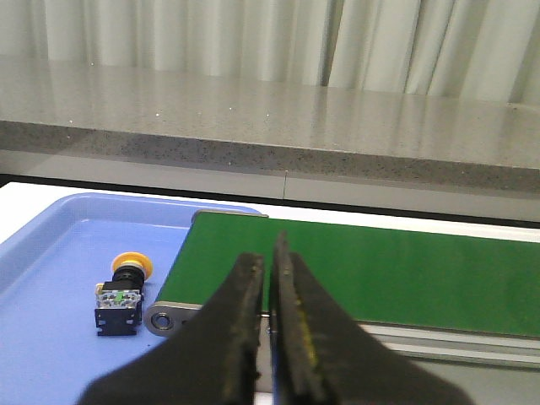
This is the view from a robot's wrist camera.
I want to know how far the button at (121,291) is from the green conveyor belt at (396,273).
They're about 24.2 cm apart.

Which is nearest the camera out of the blue tray at (51,254) and the button at (121,291)?
The button is closer.

Kindly provide the distance between pixel (326,299) and the blue tray at (51,254).
Roughly 45.5 cm.

the depth at the green conveyor belt at (396,273)?
It's 36.3 cm away.

How far back from the lens is pixel (179,55)?
About 110.3 cm.

How distant is pixel (391,322) from pixel (240,65)?
Somewhere around 93.2 cm.

